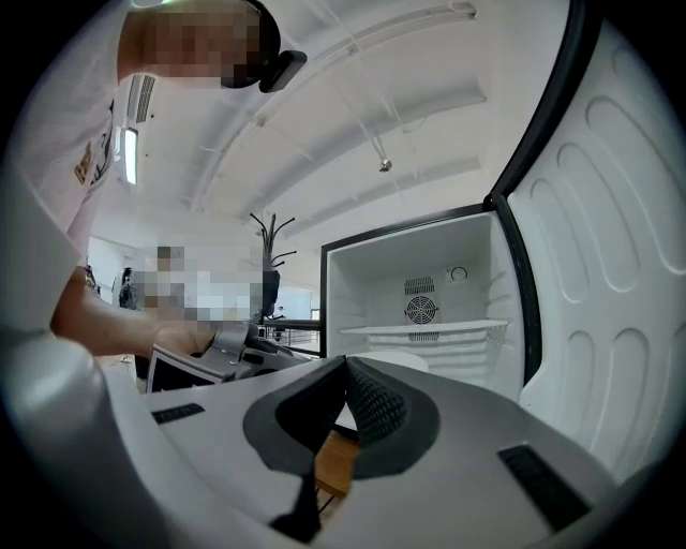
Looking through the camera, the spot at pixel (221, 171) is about 8 feet away.
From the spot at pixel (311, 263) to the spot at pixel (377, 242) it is 19 feet.
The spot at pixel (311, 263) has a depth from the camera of 20 feet.
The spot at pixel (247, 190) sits 11 feet from the camera.
